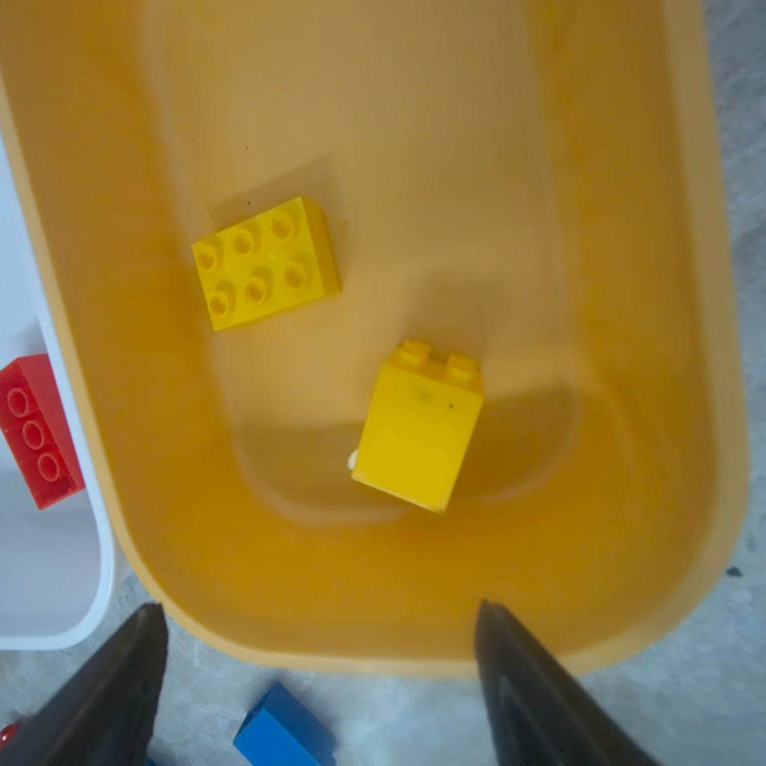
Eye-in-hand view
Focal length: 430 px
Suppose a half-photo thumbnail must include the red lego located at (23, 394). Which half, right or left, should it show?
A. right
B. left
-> B
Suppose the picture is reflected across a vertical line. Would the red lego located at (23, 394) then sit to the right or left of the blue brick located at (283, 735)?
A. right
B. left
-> A
